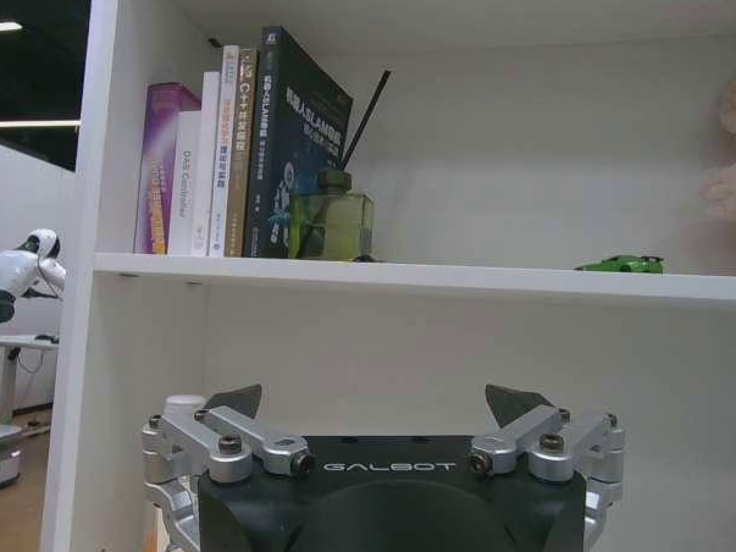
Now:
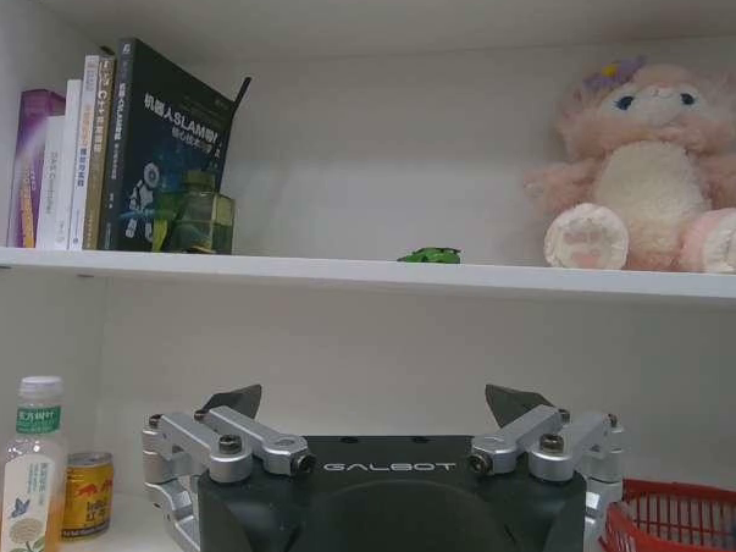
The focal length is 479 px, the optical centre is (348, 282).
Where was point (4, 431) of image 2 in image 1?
[129, 454]
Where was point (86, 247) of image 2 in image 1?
[228, 254]
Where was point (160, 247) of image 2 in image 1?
[296, 253]
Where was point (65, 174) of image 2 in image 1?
[202, 173]
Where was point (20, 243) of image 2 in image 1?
[148, 249]
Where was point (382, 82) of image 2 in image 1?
[516, 77]
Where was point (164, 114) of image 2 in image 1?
[299, 109]
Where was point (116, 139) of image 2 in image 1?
[262, 136]
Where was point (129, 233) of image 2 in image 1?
[273, 239]
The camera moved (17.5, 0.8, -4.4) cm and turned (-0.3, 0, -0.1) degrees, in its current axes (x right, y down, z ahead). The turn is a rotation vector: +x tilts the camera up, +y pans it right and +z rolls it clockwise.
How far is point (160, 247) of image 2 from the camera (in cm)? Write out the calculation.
Match in image 1: (296, 253)
Lens distortion: small
With the camera's turn undone = (296, 253) rotated by (0.3, 0, 0.1) degrees = (296, 250)
Shift in x = 296 − 160 = 136 px
Pixels from centre = 296 − 348 = -52 px
Depth = (focal length × move right − pixels from centre × move ahead) / shift = (479 × 17.5 − (-52) × (-4.4)) / 136 = (8382.5 − 228.8) / 136 = 8153.7 / 136 = 60.0 cm
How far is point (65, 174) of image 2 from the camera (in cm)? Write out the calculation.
Match in image 1: (202, 173)
Lens distortion: small
With the camera's turn undone = (202, 173) rotated by (0.3, 0, 0.1) degrees = (202, 170)
Shift in x = 202 − 65 = 137 px
Pixels from centre = 202 − 348 = -146 px
Depth = (focal length × move right − pixels from centre × move ahead) / shift = (479 × 17.5 − (-146) × (-4.4)) / 137 = (8382.5 − 642.4) / 137 = 7740.1 / 137 = 56.5 cm
